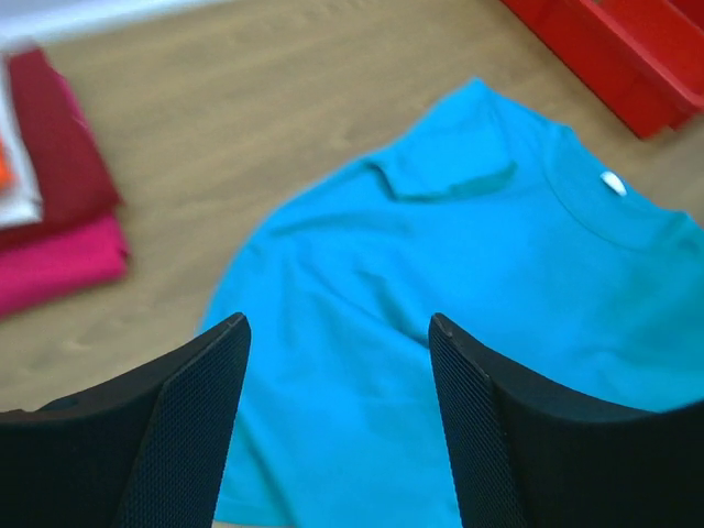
left or right: gripper position relative to the magenta tee near (55, 270) in the image? Right
Are the robot's fingers to the left of the dark red tee near (61, 154)? Reply YES or NO. NO
In the image, to move the dark red tee near (61, 154) to the magenta tee near (55, 270), is the direction down or up? Down
